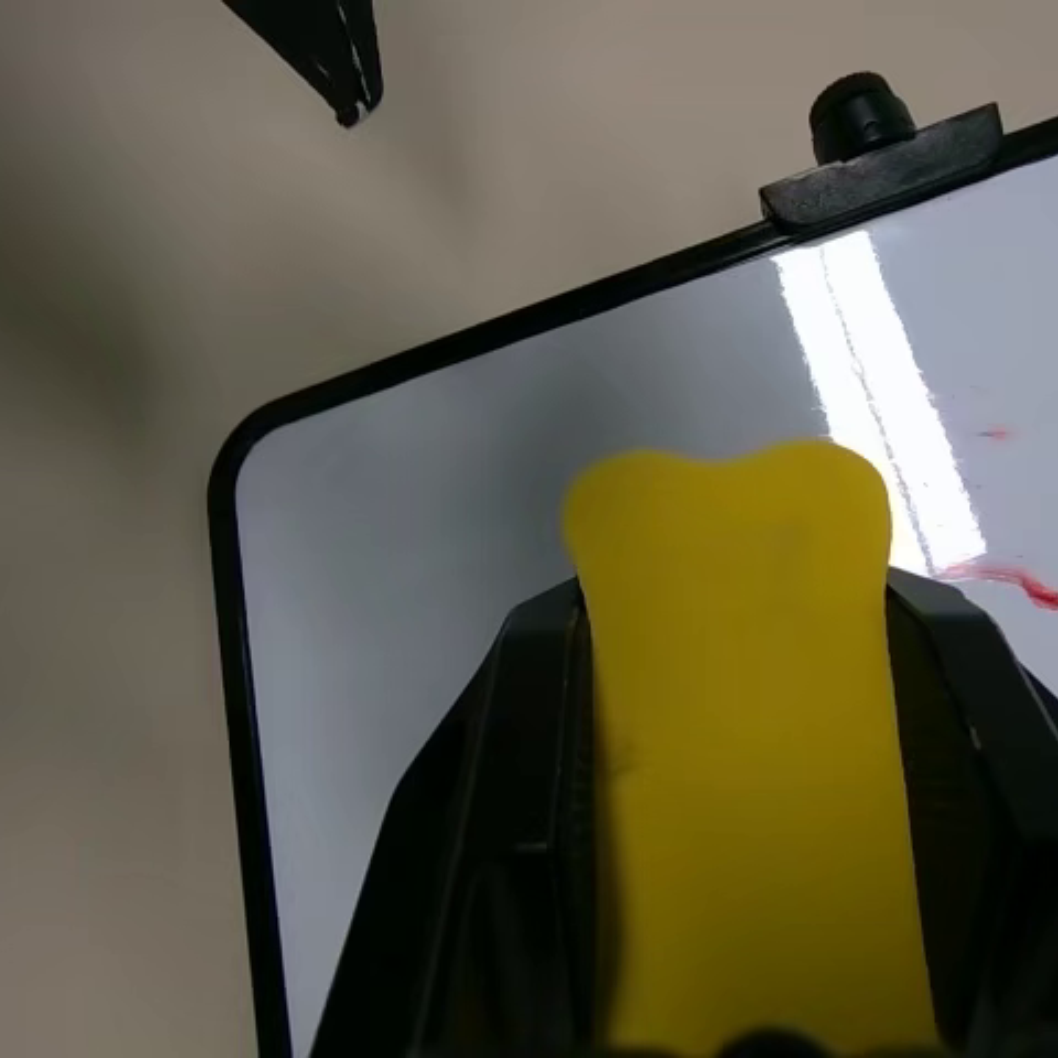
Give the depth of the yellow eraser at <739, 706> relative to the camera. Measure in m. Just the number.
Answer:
0.084
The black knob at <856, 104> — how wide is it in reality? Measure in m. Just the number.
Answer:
0.013
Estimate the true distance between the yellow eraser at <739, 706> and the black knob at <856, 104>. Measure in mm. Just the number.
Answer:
86
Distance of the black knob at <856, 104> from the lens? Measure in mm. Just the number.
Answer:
119
